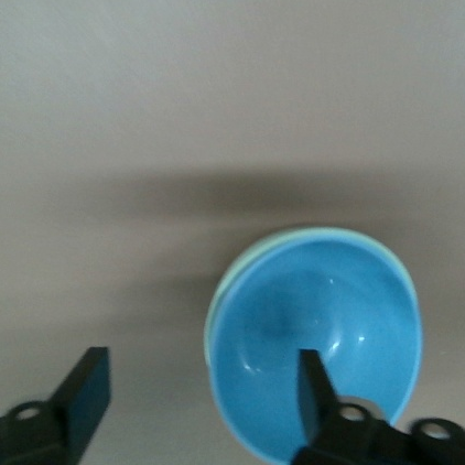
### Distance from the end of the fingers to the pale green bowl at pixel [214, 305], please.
I estimate 9.3 centimeters.

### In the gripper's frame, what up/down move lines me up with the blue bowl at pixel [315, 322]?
You'd move 2.9 centimeters down.

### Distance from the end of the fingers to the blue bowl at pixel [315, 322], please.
I estimate 14.6 centimeters.

